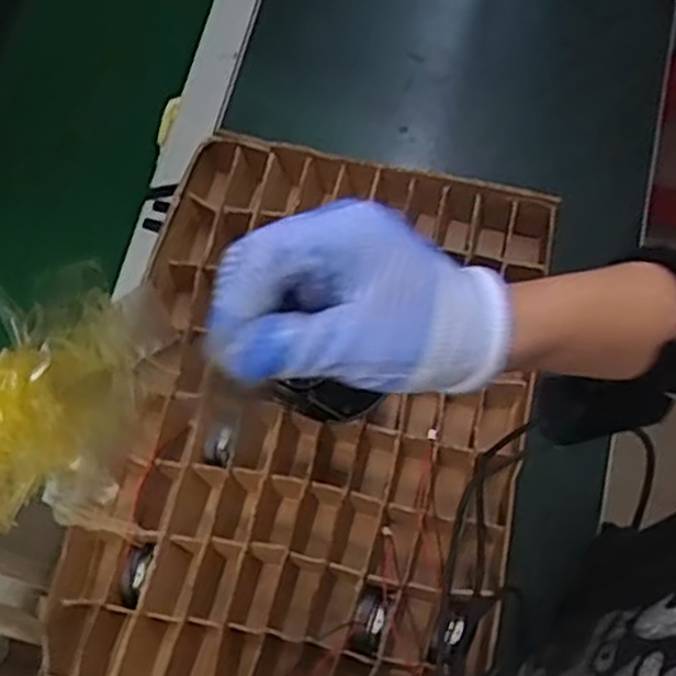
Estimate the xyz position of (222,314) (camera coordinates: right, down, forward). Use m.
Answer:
(-0.042, -0.008, 0.311)

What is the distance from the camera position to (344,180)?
762mm

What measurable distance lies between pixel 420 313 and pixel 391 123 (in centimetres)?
53.9

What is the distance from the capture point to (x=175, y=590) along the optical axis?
1.974 feet

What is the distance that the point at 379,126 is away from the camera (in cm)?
82.5

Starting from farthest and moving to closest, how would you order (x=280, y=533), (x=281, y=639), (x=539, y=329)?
(x=280, y=533) > (x=281, y=639) > (x=539, y=329)

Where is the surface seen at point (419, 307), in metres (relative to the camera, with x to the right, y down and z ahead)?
(0.031, -0.011, 0.323)

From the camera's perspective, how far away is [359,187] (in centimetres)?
76.7

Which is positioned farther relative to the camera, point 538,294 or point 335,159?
point 335,159

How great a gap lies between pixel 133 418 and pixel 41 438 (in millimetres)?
40

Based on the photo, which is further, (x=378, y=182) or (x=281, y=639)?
(x=378, y=182)

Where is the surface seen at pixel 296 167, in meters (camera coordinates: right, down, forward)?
(-0.036, -0.149, 0.761)

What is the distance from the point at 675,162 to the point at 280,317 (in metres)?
1.51

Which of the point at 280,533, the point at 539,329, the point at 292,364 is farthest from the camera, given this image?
the point at 280,533

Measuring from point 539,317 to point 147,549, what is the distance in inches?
15.19

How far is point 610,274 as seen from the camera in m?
0.39

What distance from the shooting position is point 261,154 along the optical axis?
74.8 cm

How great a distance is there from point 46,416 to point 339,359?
4.72 inches

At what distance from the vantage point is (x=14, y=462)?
34.6 centimetres

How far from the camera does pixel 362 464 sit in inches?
26.24

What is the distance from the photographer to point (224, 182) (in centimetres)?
76.1

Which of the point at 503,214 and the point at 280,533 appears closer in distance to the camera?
the point at 280,533

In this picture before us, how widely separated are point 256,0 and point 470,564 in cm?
66.3
